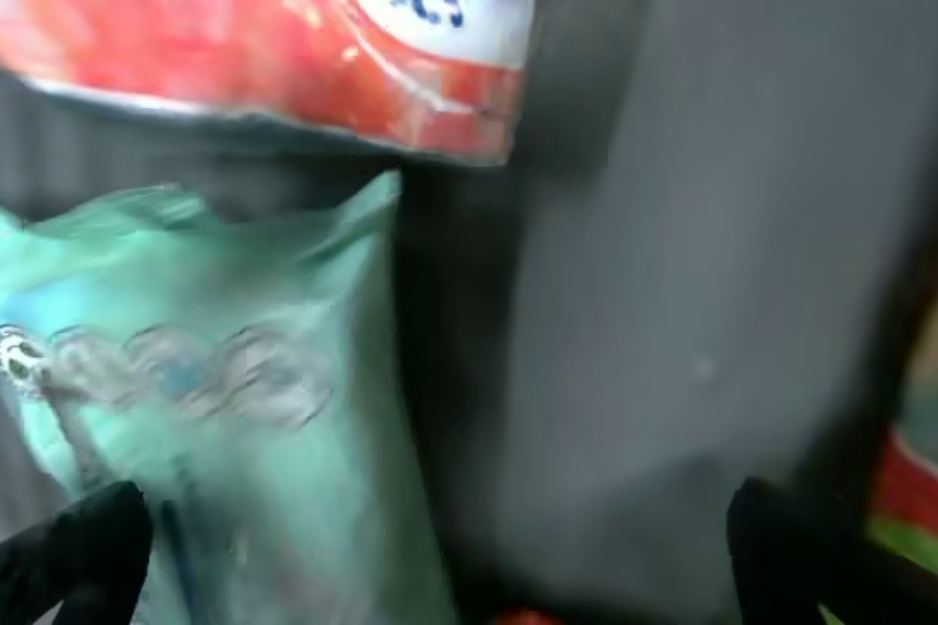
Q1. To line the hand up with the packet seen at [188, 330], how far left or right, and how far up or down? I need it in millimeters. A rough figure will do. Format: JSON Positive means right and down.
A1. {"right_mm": -34, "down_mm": -36}

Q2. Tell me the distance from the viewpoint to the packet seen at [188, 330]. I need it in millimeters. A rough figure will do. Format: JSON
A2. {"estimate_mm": 77}

